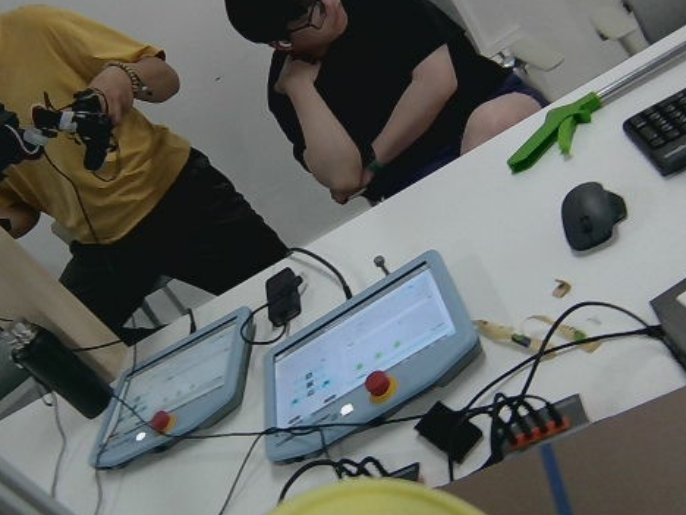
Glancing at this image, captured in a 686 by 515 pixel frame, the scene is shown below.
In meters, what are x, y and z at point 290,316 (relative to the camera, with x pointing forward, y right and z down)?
(1.081, -0.083, 0.093)

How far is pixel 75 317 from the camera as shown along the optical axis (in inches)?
50.09

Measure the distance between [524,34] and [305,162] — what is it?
3.649ft

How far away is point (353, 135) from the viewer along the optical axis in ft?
5.16

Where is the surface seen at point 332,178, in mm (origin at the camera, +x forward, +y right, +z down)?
(1542, -25, -181)

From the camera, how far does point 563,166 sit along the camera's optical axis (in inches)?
37.92

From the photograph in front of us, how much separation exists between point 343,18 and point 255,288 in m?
0.64

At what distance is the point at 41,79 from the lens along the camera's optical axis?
4.805 ft

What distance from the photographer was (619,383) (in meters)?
0.66

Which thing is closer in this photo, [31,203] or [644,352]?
[644,352]

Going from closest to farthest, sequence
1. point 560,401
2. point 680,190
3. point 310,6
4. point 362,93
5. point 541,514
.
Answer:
1. point 541,514
2. point 560,401
3. point 680,190
4. point 310,6
5. point 362,93

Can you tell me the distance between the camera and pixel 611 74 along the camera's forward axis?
3.442ft

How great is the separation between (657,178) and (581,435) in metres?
0.44

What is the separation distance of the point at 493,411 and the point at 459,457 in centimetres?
10.6

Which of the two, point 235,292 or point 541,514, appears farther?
point 235,292

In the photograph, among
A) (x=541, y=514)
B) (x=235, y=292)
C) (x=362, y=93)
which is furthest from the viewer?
(x=362, y=93)

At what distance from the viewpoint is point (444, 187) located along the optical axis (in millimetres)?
1107

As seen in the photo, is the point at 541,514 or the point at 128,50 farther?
the point at 128,50

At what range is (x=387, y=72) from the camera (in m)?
1.50

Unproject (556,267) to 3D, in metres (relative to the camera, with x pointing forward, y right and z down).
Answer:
(0.825, 0.254, 0.012)

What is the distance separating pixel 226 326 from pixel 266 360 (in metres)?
0.17

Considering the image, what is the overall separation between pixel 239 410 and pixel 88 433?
1.263 feet

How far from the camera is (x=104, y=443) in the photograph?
42.84 inches
